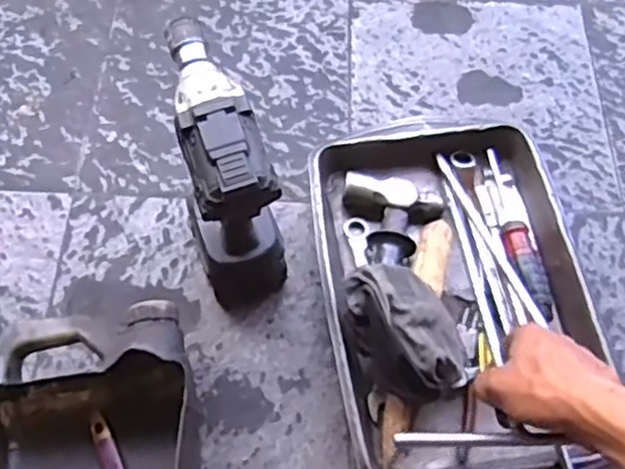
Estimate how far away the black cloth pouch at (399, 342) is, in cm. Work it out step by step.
Opposite edges: (365, 264), (436, 400)
Physical span across the view ≈ 13.7 cm
Span in pixels = √((436 - 365)² + (400 - 264)²) = 153 px
Focal length ≈ 700 px
Distance from the camera = focal length × physical span / span in pixels = 700 × 13.7 / 153 = 62.7 cm
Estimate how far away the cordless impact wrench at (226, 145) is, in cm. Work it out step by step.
Opposite edges: (190, 18), (237, 307)
Physical span across the view ≈ 26.6 cm
Span in pixels = √((237 - 190)² + (307 - 18)²) = 293 px
Distance from the camera = focal length × physical span / span in pixels = 700 × 26.6 / 293 = 63.5 cm
